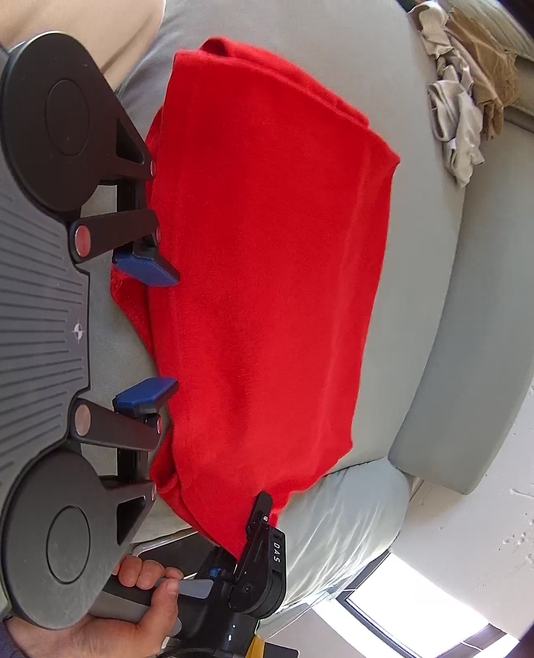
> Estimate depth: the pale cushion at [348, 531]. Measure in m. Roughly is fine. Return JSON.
{"estimate_m": 0.44}
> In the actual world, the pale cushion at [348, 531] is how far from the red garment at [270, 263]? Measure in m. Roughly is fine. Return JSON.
{"estimate_m": 0.50}
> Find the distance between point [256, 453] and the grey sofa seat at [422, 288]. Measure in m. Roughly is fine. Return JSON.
{"estimate_m": 0.35}
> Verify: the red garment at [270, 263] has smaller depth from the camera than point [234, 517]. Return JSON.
{"estimate": true}
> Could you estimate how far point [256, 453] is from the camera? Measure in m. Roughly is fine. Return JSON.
{"estimate_m": 0.26}
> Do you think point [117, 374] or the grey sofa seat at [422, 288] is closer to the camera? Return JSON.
{"estimate": "point [117, 374]"}
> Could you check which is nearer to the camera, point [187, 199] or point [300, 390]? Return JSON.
{"estimate": "point [187, 199]"}
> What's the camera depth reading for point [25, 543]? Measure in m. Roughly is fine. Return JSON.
{"estimate_m": 0.04}
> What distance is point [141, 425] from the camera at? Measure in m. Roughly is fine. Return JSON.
{"estimate_m": 0.09}
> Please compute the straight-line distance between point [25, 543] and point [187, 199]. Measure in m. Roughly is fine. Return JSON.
{"estimate_m": 0.17}
